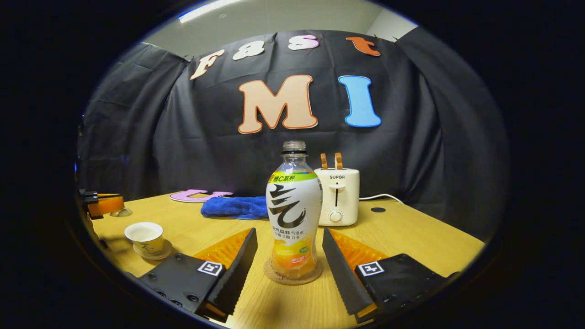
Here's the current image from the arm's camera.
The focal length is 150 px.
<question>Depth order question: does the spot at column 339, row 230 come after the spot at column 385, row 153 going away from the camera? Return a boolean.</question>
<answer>False</answer>
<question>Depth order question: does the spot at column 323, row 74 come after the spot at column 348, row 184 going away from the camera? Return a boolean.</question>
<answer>True</answer>
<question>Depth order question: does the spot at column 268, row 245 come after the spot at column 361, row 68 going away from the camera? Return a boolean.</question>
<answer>False</answer>
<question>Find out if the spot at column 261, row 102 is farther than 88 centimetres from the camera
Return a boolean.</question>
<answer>False</answer>
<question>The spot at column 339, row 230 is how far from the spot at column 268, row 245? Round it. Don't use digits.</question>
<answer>Eighteen centimetres</answer>
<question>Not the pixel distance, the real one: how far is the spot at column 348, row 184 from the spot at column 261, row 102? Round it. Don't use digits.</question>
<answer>Sixty-one centimetres</answer>
